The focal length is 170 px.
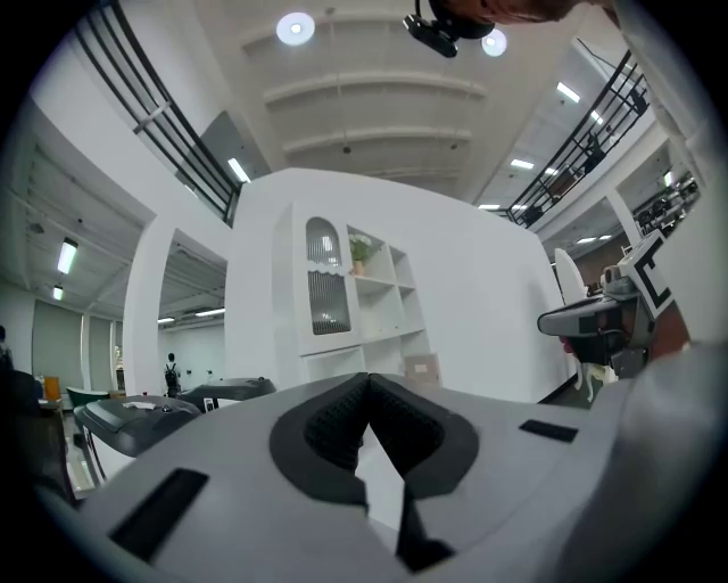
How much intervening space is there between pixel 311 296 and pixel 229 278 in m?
1.716

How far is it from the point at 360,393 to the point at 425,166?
637.0 cm

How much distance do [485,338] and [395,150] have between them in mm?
5270

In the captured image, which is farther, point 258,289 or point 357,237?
point 258,289

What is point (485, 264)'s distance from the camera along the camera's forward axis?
1510mm

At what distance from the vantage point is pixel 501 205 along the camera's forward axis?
18.884 ft

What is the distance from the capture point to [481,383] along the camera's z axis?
1.164m

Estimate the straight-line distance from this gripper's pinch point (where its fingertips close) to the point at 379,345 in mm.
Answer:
1339

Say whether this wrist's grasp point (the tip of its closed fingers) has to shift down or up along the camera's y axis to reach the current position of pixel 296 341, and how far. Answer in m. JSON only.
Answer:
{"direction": "down", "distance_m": 0.121}

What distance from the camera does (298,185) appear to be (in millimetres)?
1981

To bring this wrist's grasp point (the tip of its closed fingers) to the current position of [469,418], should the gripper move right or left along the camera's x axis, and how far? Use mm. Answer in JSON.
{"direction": "right", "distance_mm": 34}

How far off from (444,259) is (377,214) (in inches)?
32.66

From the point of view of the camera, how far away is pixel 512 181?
4694 mm

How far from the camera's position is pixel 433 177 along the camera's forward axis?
16.622 ft

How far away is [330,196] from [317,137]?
359.3cm

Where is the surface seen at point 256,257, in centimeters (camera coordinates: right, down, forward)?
(-121.0, -33.8, 168.6)

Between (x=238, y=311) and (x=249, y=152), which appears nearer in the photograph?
(x=238, y=311)

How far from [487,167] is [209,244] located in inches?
296.03

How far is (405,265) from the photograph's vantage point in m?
1.391

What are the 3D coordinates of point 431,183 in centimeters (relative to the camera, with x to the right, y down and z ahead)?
(229.8, -372.0, 534.2)

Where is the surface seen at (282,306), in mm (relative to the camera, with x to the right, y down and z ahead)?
(-327, 71, 627)

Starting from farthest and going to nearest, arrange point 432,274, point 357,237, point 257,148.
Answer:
point 257,148, point 432,274, point 357,237

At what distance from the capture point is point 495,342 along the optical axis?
1262mm

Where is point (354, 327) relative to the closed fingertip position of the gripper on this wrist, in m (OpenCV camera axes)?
(-0.061, 0.113, 0.614)

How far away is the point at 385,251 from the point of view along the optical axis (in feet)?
3.917

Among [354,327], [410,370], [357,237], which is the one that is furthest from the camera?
[410,370]

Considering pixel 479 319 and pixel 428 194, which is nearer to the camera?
pixel 479 319
